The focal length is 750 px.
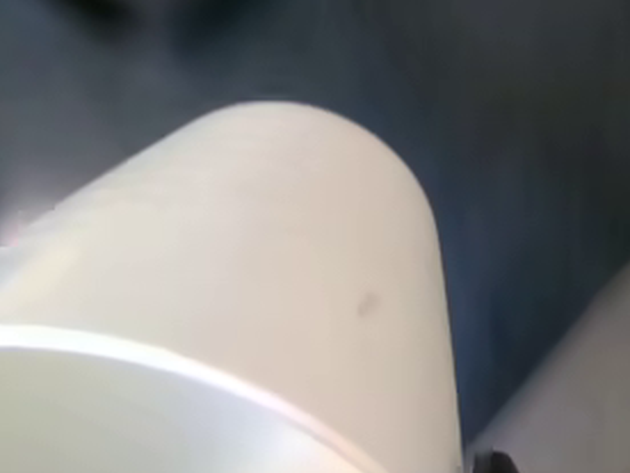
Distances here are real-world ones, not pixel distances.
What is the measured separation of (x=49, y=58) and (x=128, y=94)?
0.041 meters

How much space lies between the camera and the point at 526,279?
0.364m

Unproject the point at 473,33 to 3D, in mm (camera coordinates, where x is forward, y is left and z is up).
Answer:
(364, -80, 102)

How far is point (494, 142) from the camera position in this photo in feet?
1.197

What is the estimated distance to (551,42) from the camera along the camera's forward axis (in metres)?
0.360

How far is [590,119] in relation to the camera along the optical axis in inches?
14.15

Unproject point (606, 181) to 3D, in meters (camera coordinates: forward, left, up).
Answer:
(0.360, -0.148, 0.028)

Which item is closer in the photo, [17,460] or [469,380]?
[17,460]

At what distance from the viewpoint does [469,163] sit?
0.367 metres

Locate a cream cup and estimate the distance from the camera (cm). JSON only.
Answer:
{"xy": [160, 357], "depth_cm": 6.2}

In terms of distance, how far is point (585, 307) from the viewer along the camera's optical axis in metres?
0.362

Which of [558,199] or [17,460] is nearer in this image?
[17,460]

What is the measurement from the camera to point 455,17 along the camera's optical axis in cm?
36.5

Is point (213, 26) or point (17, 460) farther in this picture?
point (213, 26)

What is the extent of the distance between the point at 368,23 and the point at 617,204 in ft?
0.506

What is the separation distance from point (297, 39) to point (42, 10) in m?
0.122

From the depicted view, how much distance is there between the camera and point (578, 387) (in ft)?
1.194

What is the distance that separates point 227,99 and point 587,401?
0.235m
